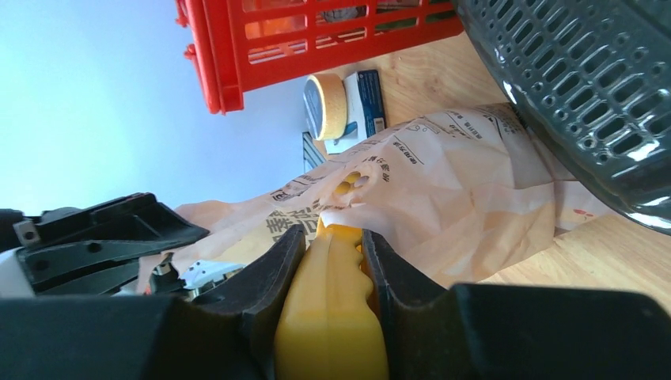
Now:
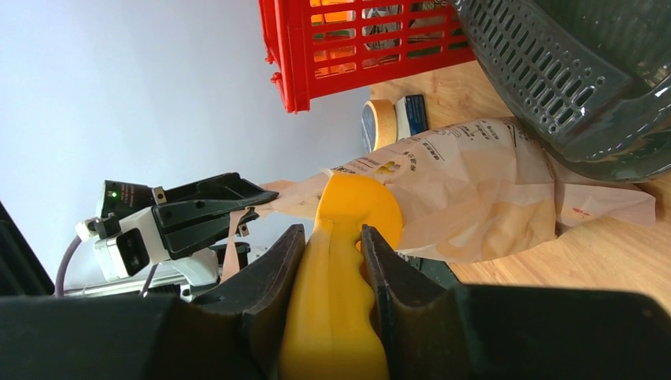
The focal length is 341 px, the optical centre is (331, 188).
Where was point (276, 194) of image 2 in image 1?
[205, 233]
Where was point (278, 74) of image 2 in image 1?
[193, 48]
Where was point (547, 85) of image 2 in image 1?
[595, 93]
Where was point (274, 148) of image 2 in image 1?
[199, 127]
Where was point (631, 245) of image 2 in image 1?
[650, 281]
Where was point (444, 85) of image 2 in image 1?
[405, 61]
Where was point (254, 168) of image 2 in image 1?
[176, 151]
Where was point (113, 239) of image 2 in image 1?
out of view
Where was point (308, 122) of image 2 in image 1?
hidden
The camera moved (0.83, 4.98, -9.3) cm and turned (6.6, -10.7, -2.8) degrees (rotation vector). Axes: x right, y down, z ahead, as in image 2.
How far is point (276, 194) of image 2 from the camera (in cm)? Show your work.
Same point in image 1: (205, 233)
Lens distortion: small
Without the rotation = (205, 233) rotated by (-6.6, 10.7, 2.8) degrees = (269, 266)
Parallax in y = 266 - 194 = 72 px
Pixels from centre = 266 - 188 = 78 px
Depth = (focal length · move down - pixels from centre · move ahead) / parallax = (341 · 4.98 - 78 · (-9.3)) / 72 = (1698.18 - (-725.4)) / 72 = 2423.58 / 72 = 33.7 cm
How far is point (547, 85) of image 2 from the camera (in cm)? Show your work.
Same point in image 1: (595, 93)
Lens distortion: small
Without the rotation = (595, 93) rotated by (-6.6, 10.7, 2.8) degrees = (711, 137)
Parallax in x = 711 - 547 = 164 px
Pixels from centre = 711 - 331 = 380 px
Depth = (focal length · move right - pixels from centre · move ahead) / parallax = (341 · 0.83 - 380 · (-9.3)) / 164 = (283.03 - (-3534)) / 164 = 3817.03 / 164 = 23.3 cm
